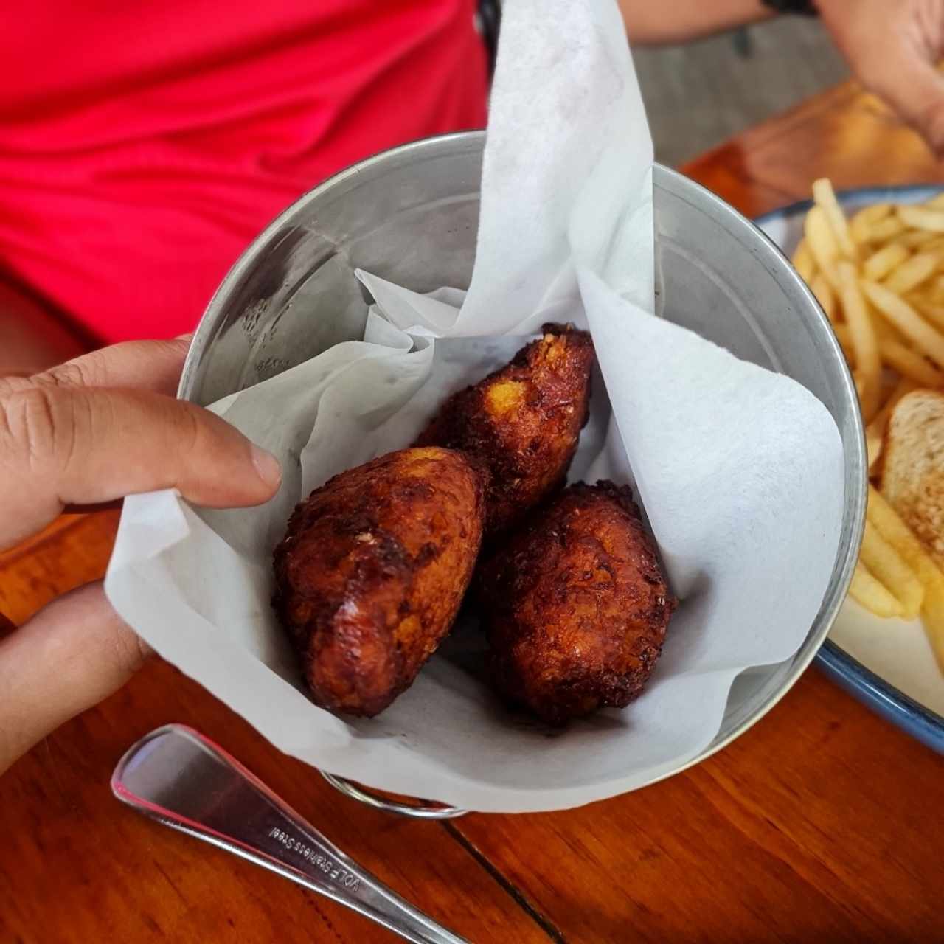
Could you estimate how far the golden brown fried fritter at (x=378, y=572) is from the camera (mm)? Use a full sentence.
The depth of the golden brown fried fritter at (x=378, y=572) is 237 millimeters.
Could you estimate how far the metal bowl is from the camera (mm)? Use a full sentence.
The depth of the metal bowl is 299 millimeters.
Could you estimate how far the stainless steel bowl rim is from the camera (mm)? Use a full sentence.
The depth of the stainless steel bowl rim is 267 millimeters.
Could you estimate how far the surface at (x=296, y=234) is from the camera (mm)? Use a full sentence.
The depth of the surface at (x=296, y=234) is 267 millimeters.
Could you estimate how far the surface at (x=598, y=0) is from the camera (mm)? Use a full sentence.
The depth of the surface at (x=598, y=0) is 249 millimeters.
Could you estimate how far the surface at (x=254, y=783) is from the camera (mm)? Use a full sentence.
The depth of the surface at (x=254, y=783) is 280 millimeters.
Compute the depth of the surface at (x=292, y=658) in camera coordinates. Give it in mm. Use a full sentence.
The surface at (x=292, y=658) has a depth from the camera of 248 millimeters.
